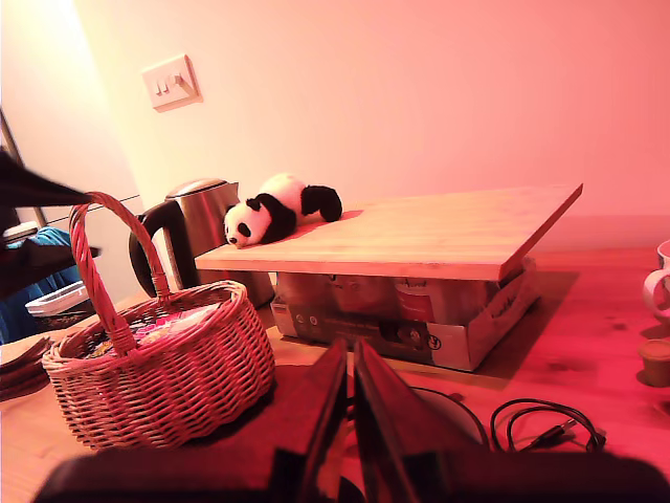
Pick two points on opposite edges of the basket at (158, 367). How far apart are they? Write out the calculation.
True size ≈ 21.2 cm
Opposite edges: (88, 327), (275, 365)
Apparent size = √((275 − 88)² + (365 − 327)²) = 191 px
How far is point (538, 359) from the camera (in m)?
0.501
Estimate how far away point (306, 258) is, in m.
0.561
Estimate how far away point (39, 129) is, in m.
1.847
